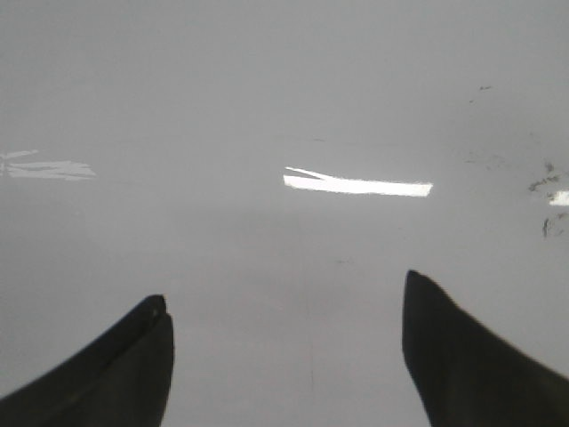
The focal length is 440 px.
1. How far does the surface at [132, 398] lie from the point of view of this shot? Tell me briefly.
Its depth is about 89 millimeters.
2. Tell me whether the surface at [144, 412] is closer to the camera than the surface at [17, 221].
Yes.
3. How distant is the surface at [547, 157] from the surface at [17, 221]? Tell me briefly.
Straight line: 442 millimeters.
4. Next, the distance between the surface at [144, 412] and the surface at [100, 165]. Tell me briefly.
Roughly 318 millimeters.
